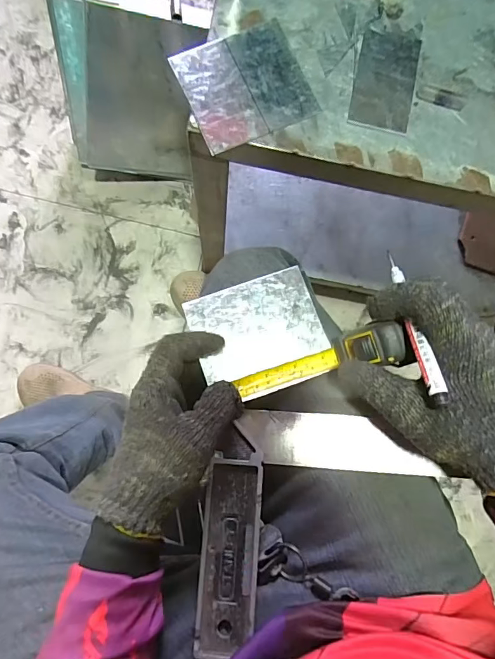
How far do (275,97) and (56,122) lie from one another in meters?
0.71

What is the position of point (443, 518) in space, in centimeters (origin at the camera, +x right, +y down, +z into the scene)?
(16.8, 16.2, 36.2)

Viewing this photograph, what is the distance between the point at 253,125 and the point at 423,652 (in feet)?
1.39

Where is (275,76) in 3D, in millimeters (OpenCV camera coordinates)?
(26, -229, 381)

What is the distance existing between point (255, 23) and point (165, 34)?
360 millimetres

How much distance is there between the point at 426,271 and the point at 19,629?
0.77m

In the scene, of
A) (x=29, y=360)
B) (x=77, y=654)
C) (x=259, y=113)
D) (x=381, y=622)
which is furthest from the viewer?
(x=29, y=360)

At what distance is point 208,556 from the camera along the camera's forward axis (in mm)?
334

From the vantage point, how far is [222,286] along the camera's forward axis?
391mm

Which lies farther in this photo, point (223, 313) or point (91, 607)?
point (223, 313)

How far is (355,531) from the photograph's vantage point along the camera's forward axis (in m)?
0.34

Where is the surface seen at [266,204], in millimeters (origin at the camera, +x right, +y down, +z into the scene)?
(35, -232, 784)

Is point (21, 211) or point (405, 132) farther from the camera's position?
point (21, 211)

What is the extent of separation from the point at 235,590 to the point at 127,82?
0.77 m

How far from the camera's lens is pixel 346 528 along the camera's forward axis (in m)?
0.34

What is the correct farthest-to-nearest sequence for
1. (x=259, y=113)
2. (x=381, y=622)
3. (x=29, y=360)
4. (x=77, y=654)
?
1. (x=29, y=360)
2. (x=259, y=113)
3. (x=381, y=622)
4. (x=77, y=654)

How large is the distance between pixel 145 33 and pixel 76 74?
13.8cm

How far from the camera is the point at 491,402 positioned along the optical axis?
0.27 meters

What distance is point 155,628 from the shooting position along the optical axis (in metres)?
0.30

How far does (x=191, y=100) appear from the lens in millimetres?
369

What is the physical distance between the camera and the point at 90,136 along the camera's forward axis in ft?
2.55

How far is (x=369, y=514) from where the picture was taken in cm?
33.8

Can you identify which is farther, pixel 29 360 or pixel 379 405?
pixel 29 360
